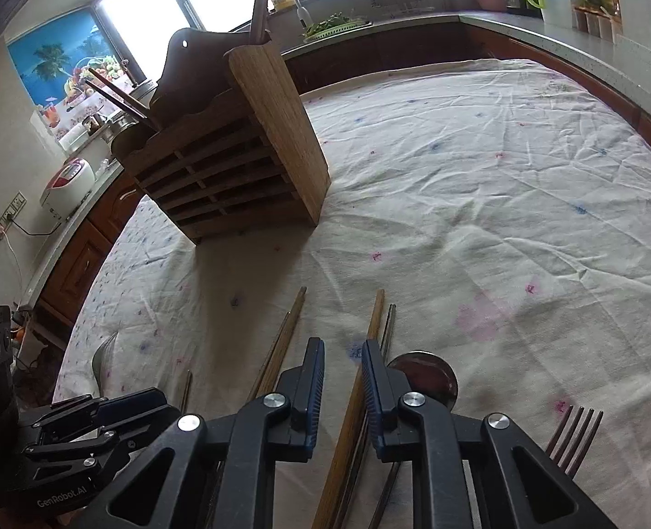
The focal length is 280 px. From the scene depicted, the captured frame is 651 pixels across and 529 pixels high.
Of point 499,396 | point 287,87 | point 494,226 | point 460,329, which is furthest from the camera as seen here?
point 287,87

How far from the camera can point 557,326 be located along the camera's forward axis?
100mm

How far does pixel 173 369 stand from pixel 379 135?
27.9cm

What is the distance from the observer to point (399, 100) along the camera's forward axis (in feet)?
1.006

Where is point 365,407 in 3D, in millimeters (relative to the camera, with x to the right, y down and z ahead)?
(18, 66, 118)

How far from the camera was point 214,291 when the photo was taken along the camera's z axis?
0.208 meters

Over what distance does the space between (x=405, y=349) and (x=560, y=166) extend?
0.620 feet

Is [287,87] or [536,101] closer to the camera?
[287,87]

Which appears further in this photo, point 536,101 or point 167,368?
point 536,101

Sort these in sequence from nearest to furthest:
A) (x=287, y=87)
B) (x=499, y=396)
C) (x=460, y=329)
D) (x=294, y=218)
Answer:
1. (x=499, y=396)
2. (x=460, y=329)
3. (x=287, y=87)
4. (x=294, y=218)

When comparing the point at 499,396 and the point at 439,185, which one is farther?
the point at 439,185

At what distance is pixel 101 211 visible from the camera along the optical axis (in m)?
0.852

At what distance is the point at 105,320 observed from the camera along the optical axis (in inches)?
10.41

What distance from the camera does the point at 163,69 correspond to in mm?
173

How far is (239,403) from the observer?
142 millimetres

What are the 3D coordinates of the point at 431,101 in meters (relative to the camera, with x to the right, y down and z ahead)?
(0.124, -0.198, 0.281)

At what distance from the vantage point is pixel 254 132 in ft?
0.501

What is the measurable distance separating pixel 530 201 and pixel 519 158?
54 millimetres

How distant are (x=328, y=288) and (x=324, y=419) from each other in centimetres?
7.7

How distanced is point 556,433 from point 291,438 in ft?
0.362

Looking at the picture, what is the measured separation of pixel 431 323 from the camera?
131 mm

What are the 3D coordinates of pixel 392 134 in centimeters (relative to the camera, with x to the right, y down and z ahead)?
(6.5, -13.1, 25.5)

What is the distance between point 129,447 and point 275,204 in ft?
0.611
